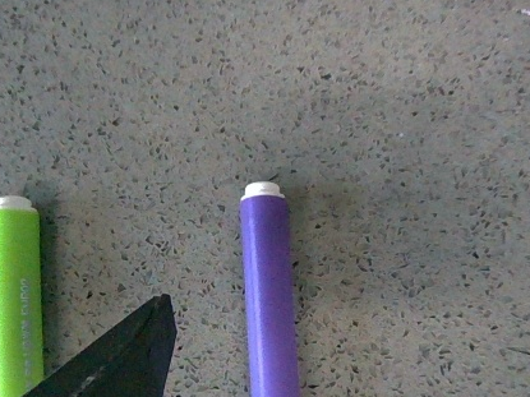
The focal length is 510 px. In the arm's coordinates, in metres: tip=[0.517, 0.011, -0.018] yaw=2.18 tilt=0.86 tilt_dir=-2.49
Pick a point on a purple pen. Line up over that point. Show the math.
Purple pen: at (266, 227)
Where the gripper would land: (359, 345)
Gap right in the image ≈ -0.031 m
Gap up in the image ≈ 0.036 m
Image right, in the arm's axes = (cos(yaw), sin(yaw)) = (cos(2.18), sin(2.18)) = (-0.572, 0.820)
Image up, in the arm's axes = (-sin(yaw), cos(yaw)) = (-0.820, -0.572)
Move = gap right × image right + gap up × image up = -0.031 × (-0.572, 0.820) + 0.036 × (-0.820, -0.572) = (-0.012, -0.046) m
Target = tip + move = (0.517, 0.011) + (-0.012, -0.046) = (0.505, -0.035) m
Distance to move = √((-0.012)² + (-0.046)²) = 0.048 m
Lined up before the move (within 0.02 m)? 0.048 ≥ 0.02, so no
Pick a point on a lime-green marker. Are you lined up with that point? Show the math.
Lime-green marker: at (13, 221)
Where the gripper would land: (359, 345)
Gap right in the image ≈ -0.117 m
Gap up in the image ≈ 0.037 m
Image right, in the arm's axes = (cos(yaw), sin(yaw)) = (cos(2.18), sin(2.18)) = (-0.572, 0.820)
Image up, in the arm's axes = (-sin(yaw), cos(yaw)) = (-0.820, -0.572)
Move = gap right × image right + gap up × image up = -0.117 × (-0.572, 0.820) + 0.037 × (-0.820, -0.572) = (0.037, -0.117) m
Target = tip + move = (0.517, 0.011) + (0.037, -0.117) = (0.554, -0.106) m
Distance to move = √(0.037² + (-0.117)²) = 0.123 m
Lined up (within 0.02 m)? 0.123 ≥ 0.02, so no
